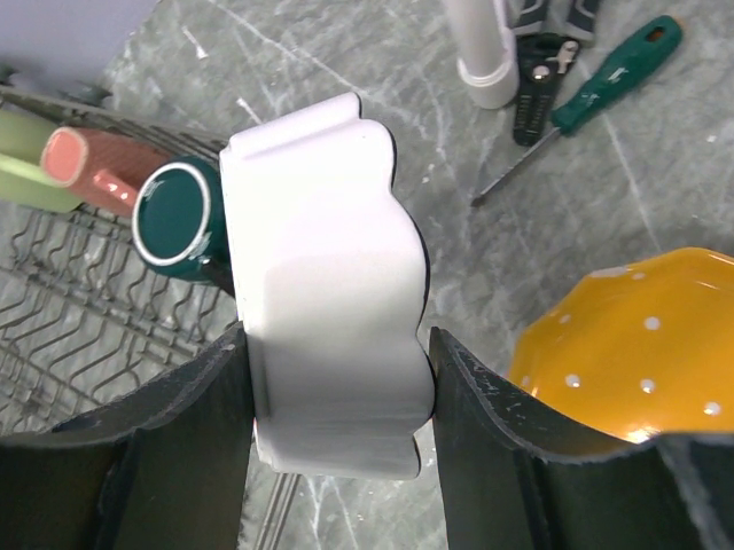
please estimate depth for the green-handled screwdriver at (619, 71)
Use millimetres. 300 millimeters
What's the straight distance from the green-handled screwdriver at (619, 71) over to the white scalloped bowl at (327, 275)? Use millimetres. 271 millimeters
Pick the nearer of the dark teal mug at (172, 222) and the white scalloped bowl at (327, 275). The white scalloped bowl
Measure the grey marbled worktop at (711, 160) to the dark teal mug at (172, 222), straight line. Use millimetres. 337 millimeters
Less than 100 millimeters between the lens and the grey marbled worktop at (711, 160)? Nope
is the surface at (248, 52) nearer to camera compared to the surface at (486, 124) Nope
